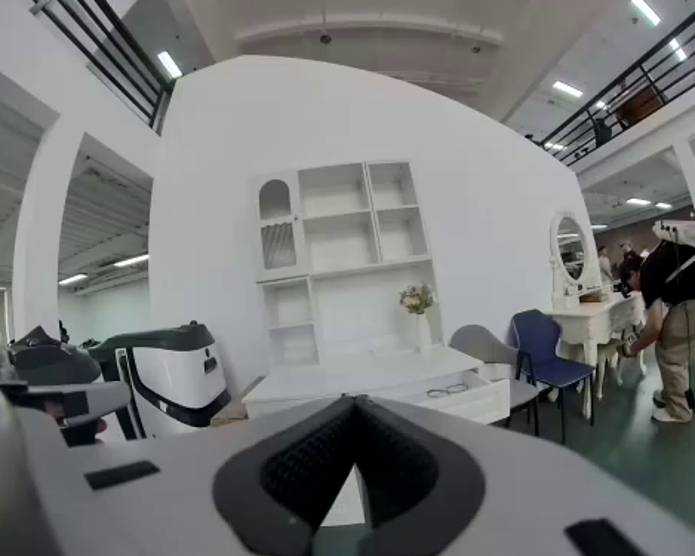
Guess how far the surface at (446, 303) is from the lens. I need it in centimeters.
144.2 cm
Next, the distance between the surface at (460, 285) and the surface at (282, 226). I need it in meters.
1.216 m
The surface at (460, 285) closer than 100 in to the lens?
yes
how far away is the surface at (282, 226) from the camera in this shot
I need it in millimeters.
1219 mm
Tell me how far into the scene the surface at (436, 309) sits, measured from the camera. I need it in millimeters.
1229 mm
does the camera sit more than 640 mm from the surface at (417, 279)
yes
